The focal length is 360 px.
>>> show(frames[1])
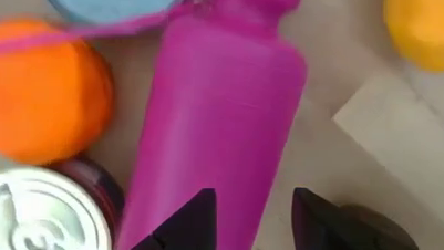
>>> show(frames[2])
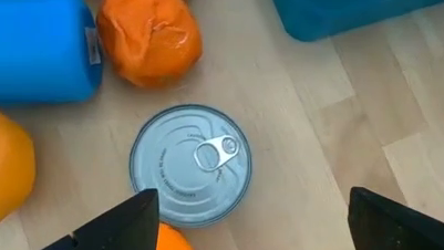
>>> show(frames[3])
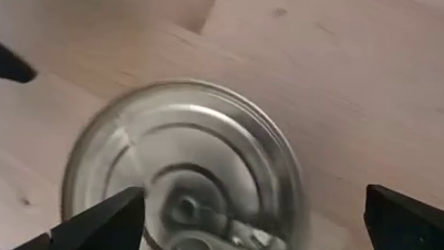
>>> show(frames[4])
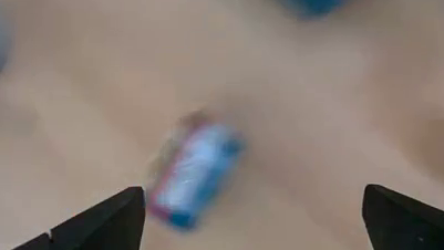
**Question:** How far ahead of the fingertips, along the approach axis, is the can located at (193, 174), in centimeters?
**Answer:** 11.4

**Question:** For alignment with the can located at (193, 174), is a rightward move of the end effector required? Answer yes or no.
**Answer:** No

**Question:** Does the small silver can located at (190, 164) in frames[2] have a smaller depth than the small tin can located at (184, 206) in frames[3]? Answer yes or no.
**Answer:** No

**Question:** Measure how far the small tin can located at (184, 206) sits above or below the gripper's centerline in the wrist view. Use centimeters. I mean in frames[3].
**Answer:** 0.7 down

